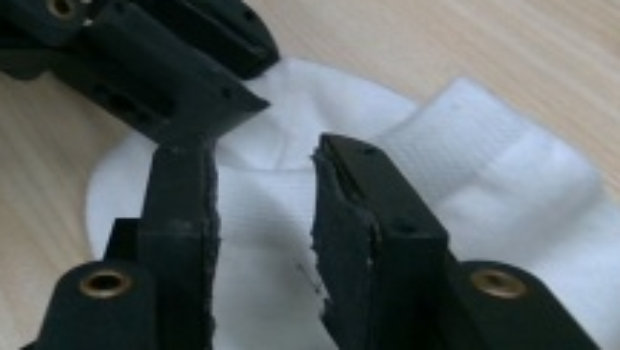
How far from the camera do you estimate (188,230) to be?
2.82 inches

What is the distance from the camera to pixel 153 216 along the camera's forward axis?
74 mm

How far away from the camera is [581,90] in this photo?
0.517 feet

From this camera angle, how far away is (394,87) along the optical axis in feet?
0.515

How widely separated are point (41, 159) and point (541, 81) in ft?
0.401

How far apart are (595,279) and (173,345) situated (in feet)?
0.283

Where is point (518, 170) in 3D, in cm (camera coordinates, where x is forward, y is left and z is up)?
(11.9, -3.6, 0.1)

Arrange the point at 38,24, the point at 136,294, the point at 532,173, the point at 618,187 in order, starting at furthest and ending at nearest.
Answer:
1. the point at 618,187
2. the point at 532,173
3. the point at 38,24
4. the point at 136,294

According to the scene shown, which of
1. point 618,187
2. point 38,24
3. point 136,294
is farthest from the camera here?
point 618,187

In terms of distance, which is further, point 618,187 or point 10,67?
point 618,187

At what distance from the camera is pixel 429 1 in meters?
0.171

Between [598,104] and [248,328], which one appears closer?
[248,328]

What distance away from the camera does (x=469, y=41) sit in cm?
16.4

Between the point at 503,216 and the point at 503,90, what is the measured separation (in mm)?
48

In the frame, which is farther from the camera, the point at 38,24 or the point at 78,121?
the point at 78,121

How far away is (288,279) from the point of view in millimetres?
128

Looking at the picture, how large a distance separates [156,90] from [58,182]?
0.040 meters

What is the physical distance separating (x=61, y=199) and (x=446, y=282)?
0.101m

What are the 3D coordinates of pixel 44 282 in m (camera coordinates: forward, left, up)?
(0.131, 0.058, -0.024)

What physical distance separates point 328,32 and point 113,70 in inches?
2.63

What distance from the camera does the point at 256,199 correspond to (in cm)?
12.3

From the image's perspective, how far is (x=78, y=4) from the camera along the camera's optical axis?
0.105 meters

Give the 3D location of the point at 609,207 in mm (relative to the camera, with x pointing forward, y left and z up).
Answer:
(131, -57, -6)
